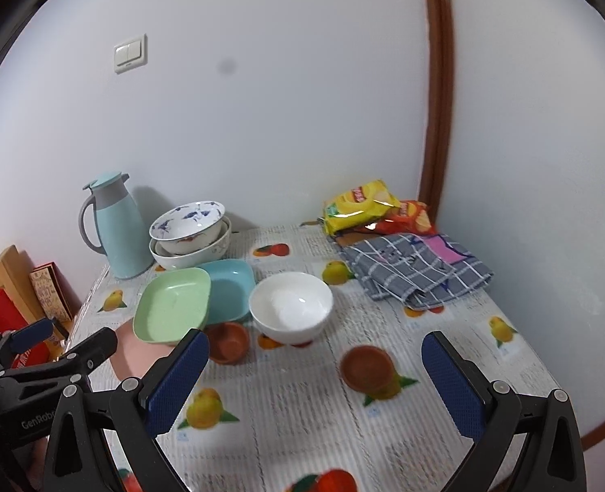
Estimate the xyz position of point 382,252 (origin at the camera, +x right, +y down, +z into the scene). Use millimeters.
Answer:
(157, 12, 474)

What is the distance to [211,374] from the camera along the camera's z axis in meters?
0.305

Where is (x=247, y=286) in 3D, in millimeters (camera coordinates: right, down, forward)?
(-99, 72, 440)

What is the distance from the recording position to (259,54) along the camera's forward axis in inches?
17.51

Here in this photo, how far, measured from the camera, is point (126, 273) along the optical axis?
0.486m

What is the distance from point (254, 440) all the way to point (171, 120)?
0.630 meters

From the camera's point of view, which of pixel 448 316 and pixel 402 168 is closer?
pixel 448 316

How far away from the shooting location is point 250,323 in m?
0.388

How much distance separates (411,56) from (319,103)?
0.313 metres

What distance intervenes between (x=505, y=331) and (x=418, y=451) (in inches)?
10.48

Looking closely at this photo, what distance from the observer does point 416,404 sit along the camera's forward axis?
0.252 meters

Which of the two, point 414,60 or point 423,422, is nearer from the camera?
point 423,422

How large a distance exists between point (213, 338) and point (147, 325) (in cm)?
12.4

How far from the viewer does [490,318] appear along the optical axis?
0.347 m

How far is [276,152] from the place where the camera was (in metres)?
0.583

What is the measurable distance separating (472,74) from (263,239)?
2.306ft

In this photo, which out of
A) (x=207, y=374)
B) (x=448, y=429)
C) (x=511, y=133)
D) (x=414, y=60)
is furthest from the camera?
(x=414, y=60)

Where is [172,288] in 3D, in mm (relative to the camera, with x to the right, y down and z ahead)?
(-231, 72, 395)

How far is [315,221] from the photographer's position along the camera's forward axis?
26.59 inches

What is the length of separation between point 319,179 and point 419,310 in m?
0.412

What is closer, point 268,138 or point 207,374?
point 207,374

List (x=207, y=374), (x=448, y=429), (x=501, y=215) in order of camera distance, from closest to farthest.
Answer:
1. (x=448, y=429)
2. (x=207, y=374)
3. (x=501, y=215)

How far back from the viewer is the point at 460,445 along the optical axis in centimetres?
18.8
